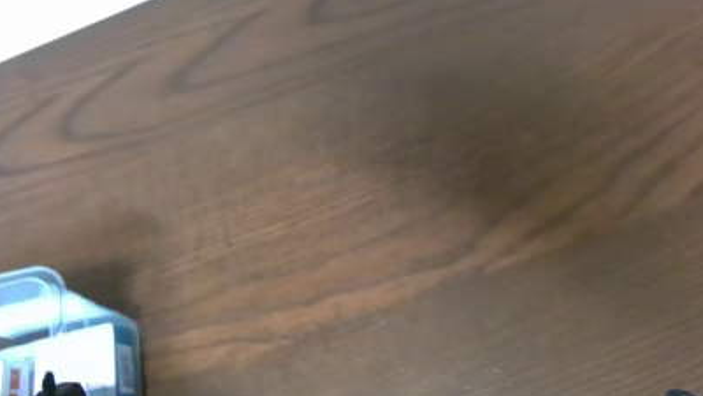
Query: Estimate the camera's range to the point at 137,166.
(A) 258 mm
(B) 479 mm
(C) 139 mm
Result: B
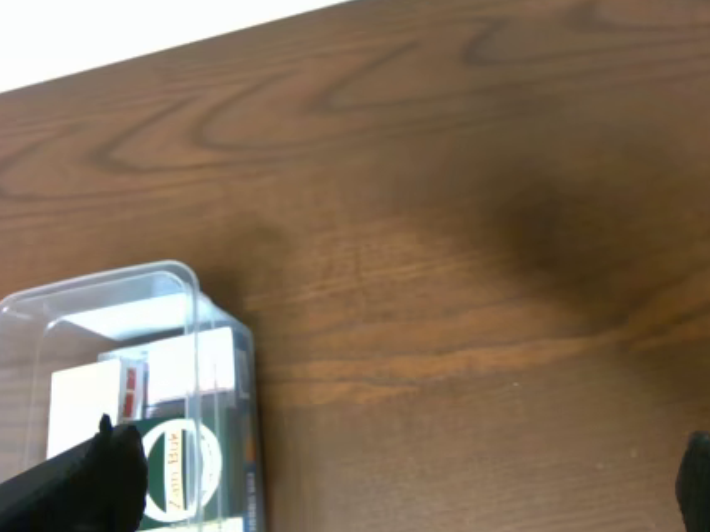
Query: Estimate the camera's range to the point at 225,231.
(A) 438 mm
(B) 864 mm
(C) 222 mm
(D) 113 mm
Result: A
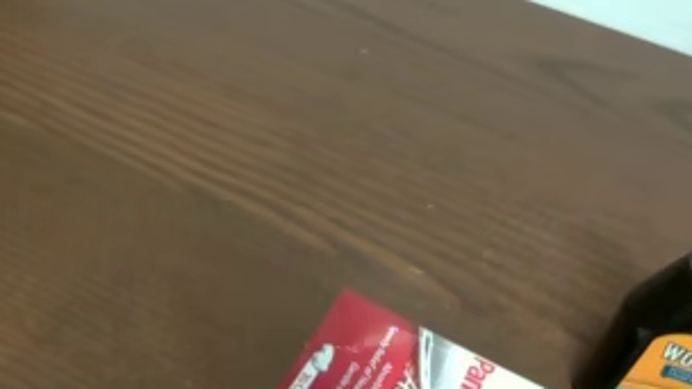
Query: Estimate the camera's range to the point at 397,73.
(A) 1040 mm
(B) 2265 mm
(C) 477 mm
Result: C
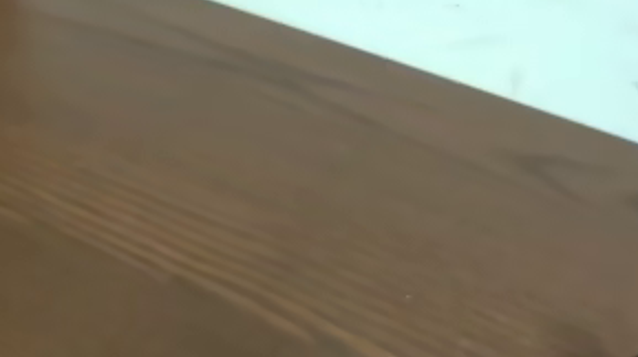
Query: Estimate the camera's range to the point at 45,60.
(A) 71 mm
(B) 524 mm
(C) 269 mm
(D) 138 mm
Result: B
